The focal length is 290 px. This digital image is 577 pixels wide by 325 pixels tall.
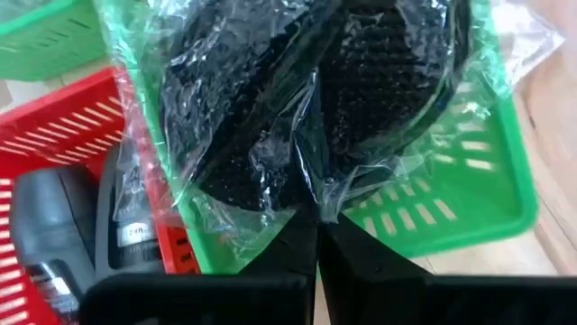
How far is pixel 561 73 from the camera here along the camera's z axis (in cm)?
13.3

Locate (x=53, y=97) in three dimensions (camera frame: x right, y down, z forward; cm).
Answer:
(-10.1, -2.9, 12.5)

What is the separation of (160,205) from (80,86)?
0.063 meters

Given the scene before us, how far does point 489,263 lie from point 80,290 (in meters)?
0.196

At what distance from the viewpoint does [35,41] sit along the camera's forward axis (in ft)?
0.469

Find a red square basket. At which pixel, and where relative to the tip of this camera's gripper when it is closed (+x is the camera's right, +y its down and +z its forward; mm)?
(54, 181), offset (-128, -10, 36)

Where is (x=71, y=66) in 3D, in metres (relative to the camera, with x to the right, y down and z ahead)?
(-0.137, -0.062, 0.183)

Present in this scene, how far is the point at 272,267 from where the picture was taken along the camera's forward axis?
6.1 centimetres

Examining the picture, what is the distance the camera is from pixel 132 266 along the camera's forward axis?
0.418ft

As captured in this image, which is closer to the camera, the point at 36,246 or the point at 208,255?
the point at 208,255

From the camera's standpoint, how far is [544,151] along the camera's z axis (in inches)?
5.24

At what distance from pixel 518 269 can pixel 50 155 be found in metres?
0.250

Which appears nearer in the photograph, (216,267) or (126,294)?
(126,294)

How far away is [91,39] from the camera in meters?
0.157

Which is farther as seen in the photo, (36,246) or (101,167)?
(101,167)

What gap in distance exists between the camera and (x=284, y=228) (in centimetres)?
8.2

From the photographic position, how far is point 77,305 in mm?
142

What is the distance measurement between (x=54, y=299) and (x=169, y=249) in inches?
3.33
